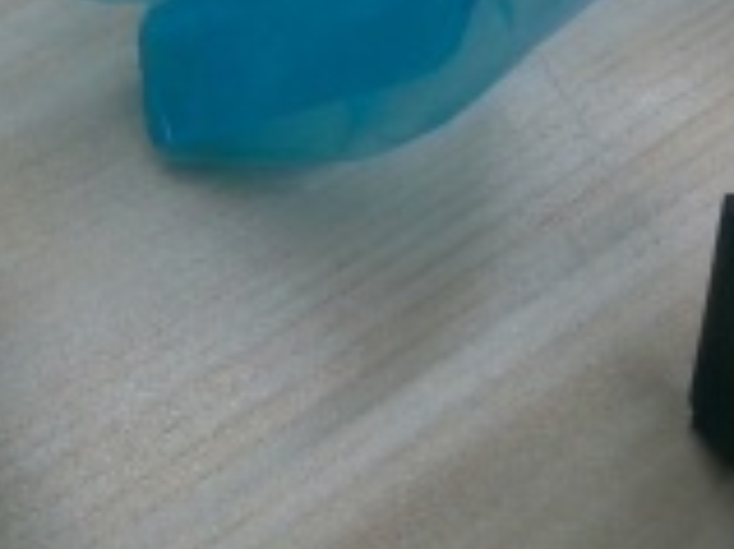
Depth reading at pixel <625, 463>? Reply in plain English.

In camera coordinates, pixel <625, 463> has a depth of 13.1 cm.

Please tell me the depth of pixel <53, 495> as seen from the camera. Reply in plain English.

Measured from the camera, pixel <53, 495> is 11.8 cm away.

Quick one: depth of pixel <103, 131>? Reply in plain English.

Pixel <103, 131> lies at roughly 13.7 cm from the camera.

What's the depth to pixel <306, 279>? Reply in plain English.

From the viewpoint of this photo, pixel <306, 279> is 13.3 cm away.

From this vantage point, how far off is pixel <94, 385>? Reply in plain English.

Measured from the camera, pixel <94, 385> is 12.4 cm away.

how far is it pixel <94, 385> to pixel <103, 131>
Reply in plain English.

Measured point to point, pixel <94, 385> and pixel <103, 131> are 3.7 cm apart.

